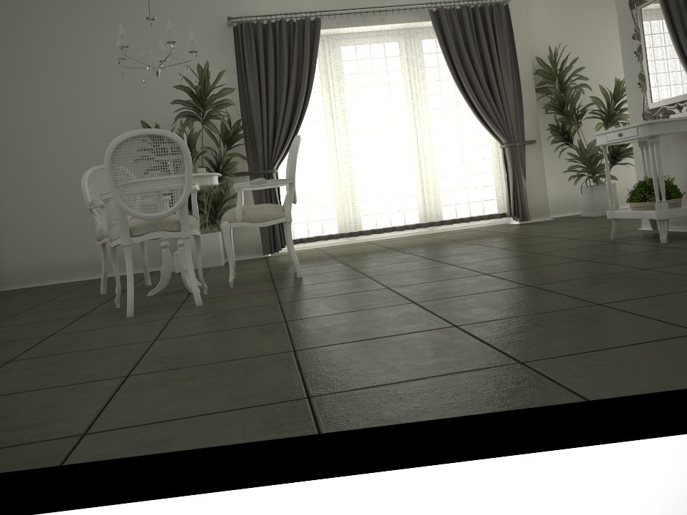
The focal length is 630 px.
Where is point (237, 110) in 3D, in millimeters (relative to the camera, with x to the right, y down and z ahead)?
(-1194, -1642, 6952)

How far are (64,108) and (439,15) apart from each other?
4283 millimetres

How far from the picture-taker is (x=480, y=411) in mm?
1495

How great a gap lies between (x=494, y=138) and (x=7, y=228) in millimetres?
5451

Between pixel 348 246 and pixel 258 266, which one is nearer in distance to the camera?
pixel 258 266

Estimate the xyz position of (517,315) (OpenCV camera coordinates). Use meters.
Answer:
(0.67, 0.22, 2.47)

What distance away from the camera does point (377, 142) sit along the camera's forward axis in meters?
7.18

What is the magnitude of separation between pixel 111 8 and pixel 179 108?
1.53m

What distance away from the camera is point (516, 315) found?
2469mm

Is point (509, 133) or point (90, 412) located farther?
point (509, 133)

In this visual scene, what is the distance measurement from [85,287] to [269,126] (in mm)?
2464

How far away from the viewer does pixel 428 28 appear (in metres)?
7.15

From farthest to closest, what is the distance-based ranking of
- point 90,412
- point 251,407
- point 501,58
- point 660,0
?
point 501,58, point 660,0, point 90,412, point 251,407

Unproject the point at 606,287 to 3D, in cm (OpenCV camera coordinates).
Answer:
(117, 13, 282)

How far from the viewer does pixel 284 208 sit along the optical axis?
15.3 feet

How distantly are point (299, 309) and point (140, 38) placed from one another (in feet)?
15.9

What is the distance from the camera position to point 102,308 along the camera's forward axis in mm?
4226

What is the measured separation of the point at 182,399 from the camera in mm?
1882

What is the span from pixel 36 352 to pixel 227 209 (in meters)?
3.93

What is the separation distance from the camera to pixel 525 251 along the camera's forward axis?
4.59 m

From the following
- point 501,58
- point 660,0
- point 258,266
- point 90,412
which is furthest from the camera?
point 501,58

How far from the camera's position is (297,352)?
231cm

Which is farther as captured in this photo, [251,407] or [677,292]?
[677,292]
